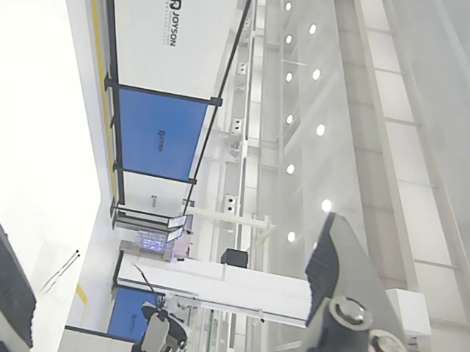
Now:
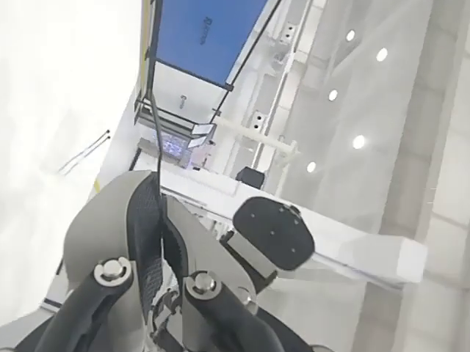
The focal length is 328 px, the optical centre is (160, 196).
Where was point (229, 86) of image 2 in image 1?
[192, 180]
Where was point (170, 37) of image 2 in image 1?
[131, 150]
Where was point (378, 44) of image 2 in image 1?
[315, 122]
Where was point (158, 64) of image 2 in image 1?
[126, 173]
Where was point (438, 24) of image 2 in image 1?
[356, 99]
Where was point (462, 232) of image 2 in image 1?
[449, 273]
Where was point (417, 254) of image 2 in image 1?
[416, 303]
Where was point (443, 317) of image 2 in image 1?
out of view
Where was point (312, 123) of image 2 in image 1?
[280, 197]
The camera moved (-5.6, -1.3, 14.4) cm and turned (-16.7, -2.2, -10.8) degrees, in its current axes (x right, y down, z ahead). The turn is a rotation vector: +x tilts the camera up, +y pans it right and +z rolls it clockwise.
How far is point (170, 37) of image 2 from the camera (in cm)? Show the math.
In image 1: (131, 150)
Lens distortion: small
Corrected for the turn = (131, 150) rotated by (16.7, 2.2, 10.8) degrees = (161, 42)
Parallax in x = 161 − 170 = -9 px, too small to triangulate
Depth by eye ≈ 286.7 cm
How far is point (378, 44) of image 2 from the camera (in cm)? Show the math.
In image 1: (315, 122)
Lens distortion: small
Corrected for the turn = (315, 122) rotated by (16.7, 2.2, 10.8) degrees = (370, 47)
Parallax in x = 370 − 378 = -8 px, too small to triangulate
Depth by eye ≈ 498.5 cm
